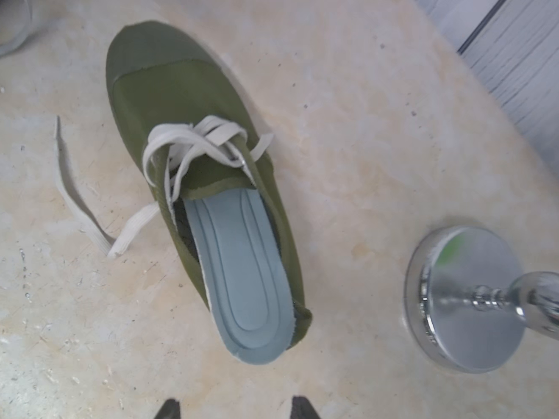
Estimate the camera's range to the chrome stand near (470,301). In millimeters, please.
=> 317 mm
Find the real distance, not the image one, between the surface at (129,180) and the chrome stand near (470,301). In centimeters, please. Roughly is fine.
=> 35 cm
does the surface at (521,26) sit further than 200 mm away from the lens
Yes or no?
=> yes
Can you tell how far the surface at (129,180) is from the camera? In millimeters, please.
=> 228 mm
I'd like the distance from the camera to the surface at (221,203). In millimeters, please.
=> 195 mm
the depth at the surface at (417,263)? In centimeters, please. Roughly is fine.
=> 32 cm
